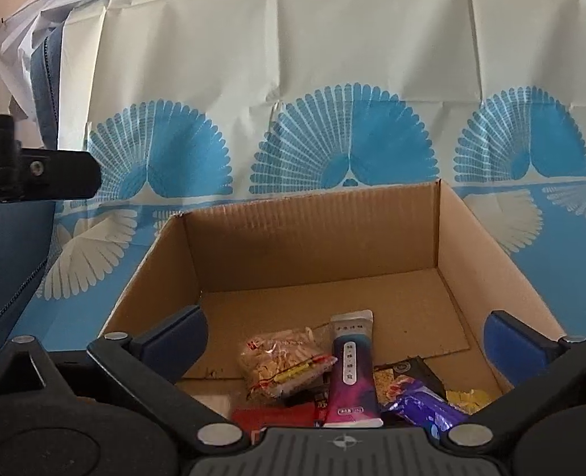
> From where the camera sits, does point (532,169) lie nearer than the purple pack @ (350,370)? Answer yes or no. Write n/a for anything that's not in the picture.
no
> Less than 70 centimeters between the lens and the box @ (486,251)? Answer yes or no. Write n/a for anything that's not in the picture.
yes
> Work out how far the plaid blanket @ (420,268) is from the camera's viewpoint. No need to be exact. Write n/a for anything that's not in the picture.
n/a
